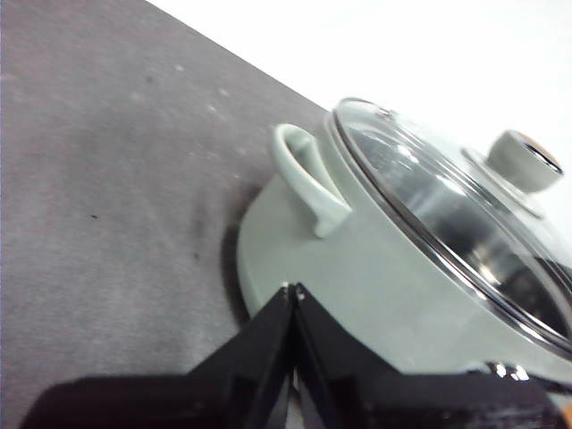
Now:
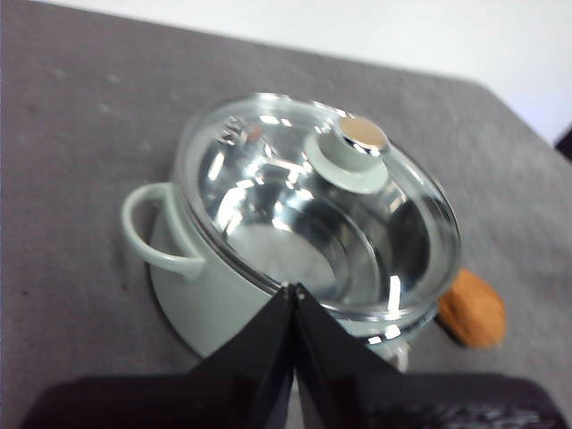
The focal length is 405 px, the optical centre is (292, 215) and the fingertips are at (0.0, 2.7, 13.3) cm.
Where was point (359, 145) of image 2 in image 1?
[539, 154]
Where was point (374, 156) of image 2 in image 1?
[553, 171]
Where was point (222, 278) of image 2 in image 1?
[371, 234]
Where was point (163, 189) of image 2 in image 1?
[308, 136]
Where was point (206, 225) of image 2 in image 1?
[369, 168]
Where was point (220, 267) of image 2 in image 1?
[374, 221]
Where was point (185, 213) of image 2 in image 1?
[339, 155]
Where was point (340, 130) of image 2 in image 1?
[521, 137]
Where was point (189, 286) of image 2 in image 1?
[313, 241]
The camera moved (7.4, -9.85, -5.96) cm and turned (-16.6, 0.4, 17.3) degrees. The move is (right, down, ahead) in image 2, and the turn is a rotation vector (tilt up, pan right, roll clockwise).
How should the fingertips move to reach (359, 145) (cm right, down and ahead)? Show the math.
Match in image 1: (539, 154)
Lens distortion: small
With the camera's turn undone = (539, 154) rotated by (16.6, -0.4, -17.3) degrees = (513, -56)
Shift in y = -56 - 145 = -201 px
Pixels from centre = -56 - 215 = -271 px
Depth = (focal length * move down - pixels from centre * move ahead) / shift = (405 * (-9.85) - (-271) * (-5.96)) / (-201) = (-3989.25 - 1615.16) / (-201) = -5604.41 / (-201) = 27.9 cm
Right of the camera = (x - centre x) * depth / focal length = (359 - 292) * 27.9 / 405 = 4.6 cm
Down from the camera = (y - centre y) * depth / focal length = (145 - 215) * 27.9 / 405 = -4.8 cm
From the fingertips = (right, down, depth) - fingertips = (4.6, -4.8, 27.9) - (0.0, 2.7, 13.3) = (4.6, -7.5, 14.6) cm
Is that point where the fingertips would close? no
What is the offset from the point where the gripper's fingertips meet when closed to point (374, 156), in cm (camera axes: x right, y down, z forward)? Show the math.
Match in image 1: (553, 171)
Lens distortion: small
With the camera's turn undone = (553, 171) rotated by (16.6, -0.4, -17.3) degrees = (531, -40)
Shift in y = -40 - 156 = -196 px
Pixels from centre = -40 - 215 = -255 px
Depth = (focal length * move down - pixels from centre * move ahead) / shift = (405 * (-9.85) - (-255) * (-5.96)) / (-196) = (-3989.25 - 1519.8) / (-196) = -5509.05 / (-196) = 28.1 cm
Right of the camera = (x - centre x) * depth / focal length = (374 - 292) * 28.1 / 405 = 5.7 cm
Down from the camera = (y - centre y) * depth / focal length = (156 - 215) * 28.1 / 405 = -4.1 cm
From the fingertips = (right, down, depth) - fingertips = (5.7, -4.1, 28.1) - (0.0, 2.7, 13.3) = (5.7, -6.8, 14.8) cm
Is that point where the fingertips would close? no
